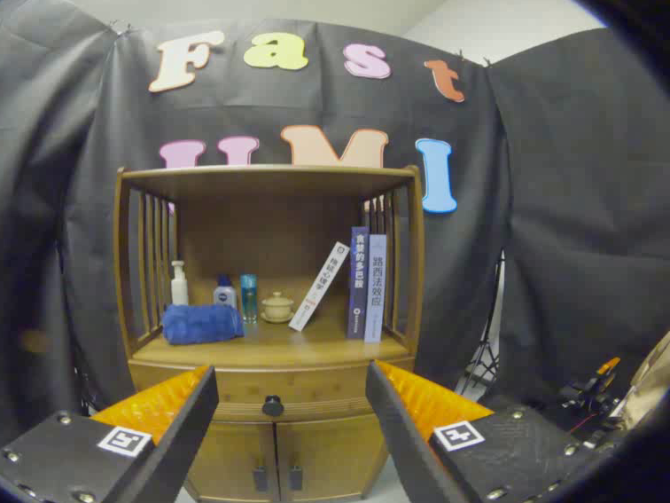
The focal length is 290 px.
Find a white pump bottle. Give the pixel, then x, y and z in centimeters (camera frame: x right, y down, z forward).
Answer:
[179,284], at (-39.0, 9.5, 65.5)

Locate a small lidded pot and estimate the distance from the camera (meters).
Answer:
(277, 307), 0.713 meters

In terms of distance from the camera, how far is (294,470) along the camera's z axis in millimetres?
457

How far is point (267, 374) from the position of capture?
0.45 m

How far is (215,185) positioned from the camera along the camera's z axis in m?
0.55

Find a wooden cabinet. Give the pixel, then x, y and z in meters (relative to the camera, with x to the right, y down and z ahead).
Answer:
(269, 343), at (-0.132, 0.222, 0.568)

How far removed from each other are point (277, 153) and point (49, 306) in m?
0.89

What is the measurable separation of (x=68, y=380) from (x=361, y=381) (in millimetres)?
831

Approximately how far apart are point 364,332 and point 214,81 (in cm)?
102.4

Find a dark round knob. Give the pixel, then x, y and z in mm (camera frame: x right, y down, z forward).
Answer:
(273, 406), at (-96, 306, 423)

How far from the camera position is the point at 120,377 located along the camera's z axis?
64.8 cm

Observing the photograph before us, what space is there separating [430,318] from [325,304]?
17.02 inches

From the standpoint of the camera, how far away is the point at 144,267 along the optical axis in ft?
1.67

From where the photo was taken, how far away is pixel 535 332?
1024 mm

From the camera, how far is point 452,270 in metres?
1.01

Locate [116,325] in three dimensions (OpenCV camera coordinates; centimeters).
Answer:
(-64.5, 25.5, 66.2)

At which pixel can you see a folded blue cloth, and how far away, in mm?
(201, 323), 530 mm

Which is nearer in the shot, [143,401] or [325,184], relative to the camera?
[143,401]

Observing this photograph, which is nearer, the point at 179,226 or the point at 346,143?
the point at 179,226

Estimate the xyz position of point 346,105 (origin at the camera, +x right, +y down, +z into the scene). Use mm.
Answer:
(61, -597, 917)

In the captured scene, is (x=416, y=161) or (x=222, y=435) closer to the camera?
(x=222, y=435)

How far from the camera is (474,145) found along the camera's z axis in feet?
3.48
